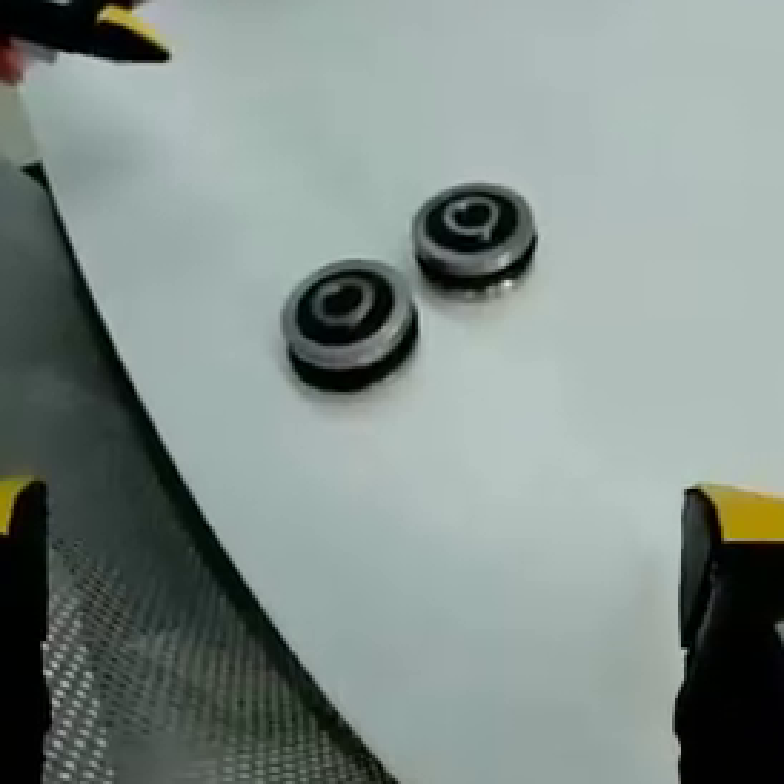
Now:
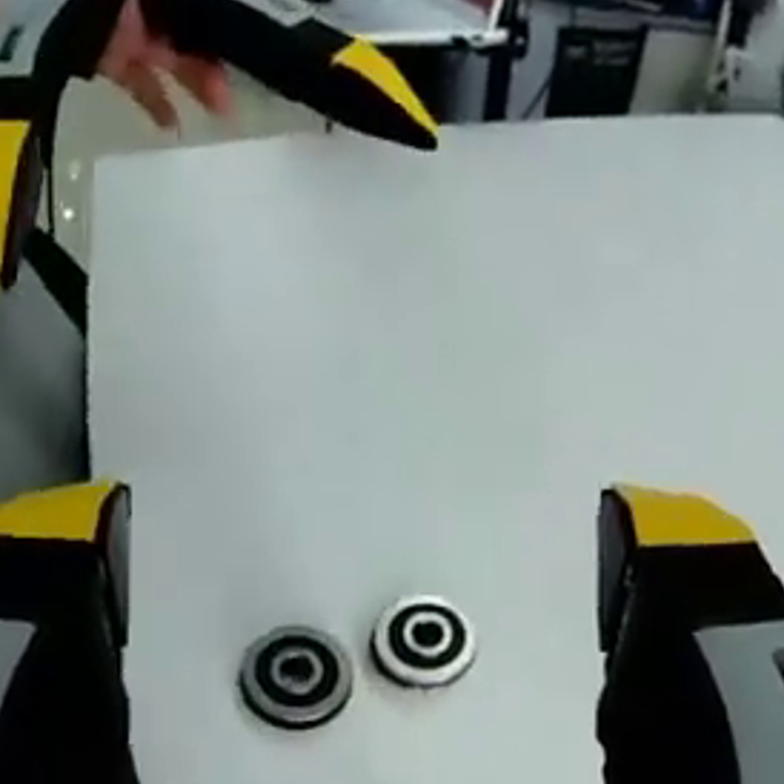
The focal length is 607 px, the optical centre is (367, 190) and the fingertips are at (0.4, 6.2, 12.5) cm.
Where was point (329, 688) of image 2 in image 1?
[383, 313]
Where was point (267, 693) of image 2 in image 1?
[316, 340]
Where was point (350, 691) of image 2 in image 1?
[407, 313]
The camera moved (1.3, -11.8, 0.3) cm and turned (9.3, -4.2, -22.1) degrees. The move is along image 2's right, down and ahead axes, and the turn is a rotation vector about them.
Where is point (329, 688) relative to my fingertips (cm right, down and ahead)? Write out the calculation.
In image 1: (383, 313)
Lens distortion: too large to triangulate
Depth by eye ≈ 16.8 cm
Right of the camera ≈ -1.4 cm
Down from the camera ≈ 18.3 cm
Offset = (right, down, depth) - fingertips = (-1.4, 18.3, 16.8) - (0.4, 6.2, 12.5) = (-1.8, 12.1, 4.3) cm
If I closed now, would that point be between the fingertips? no
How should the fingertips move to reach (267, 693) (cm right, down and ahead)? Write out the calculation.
In image 1: (316, 340)
Lens distortion: too large to triangulate
Depth by eye ≈ 16.4 cm
Right of the camera ≈ -3.7 cm
Down from the camera ≈ 18.5 cm
Offset = (right, down, depth) - fingertips = (-3.7, 18.5, 16.4) - (0.4, 6.2, 12.5) = (-4.1, 12.3, 3.9) cm
If I closed now, would that point be between the fingertips? no
